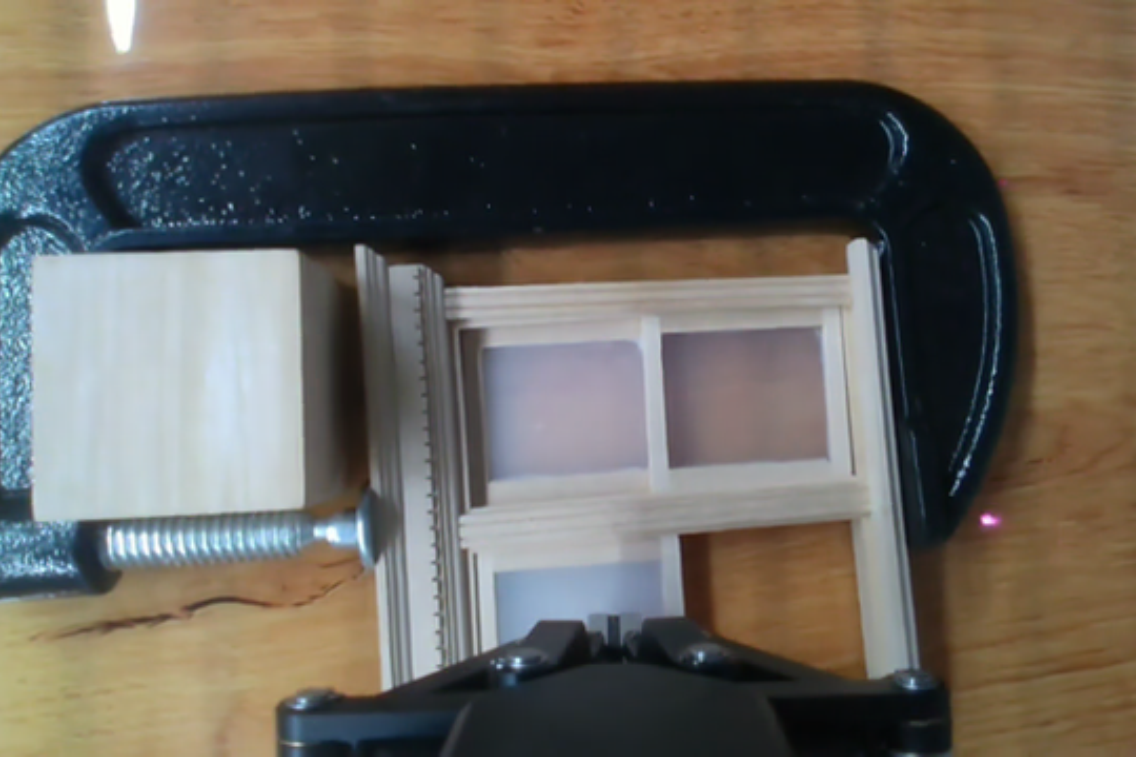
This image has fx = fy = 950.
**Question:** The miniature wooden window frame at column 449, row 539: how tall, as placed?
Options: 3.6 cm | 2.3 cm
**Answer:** 2.3 cm

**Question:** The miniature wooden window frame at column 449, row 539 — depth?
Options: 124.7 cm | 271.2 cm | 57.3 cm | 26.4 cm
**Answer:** 26.4 cm

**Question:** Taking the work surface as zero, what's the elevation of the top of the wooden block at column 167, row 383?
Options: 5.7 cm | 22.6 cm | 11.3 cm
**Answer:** 5.7 cm

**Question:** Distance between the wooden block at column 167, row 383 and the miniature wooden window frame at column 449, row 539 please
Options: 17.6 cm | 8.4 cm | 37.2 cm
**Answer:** 8.4 cm

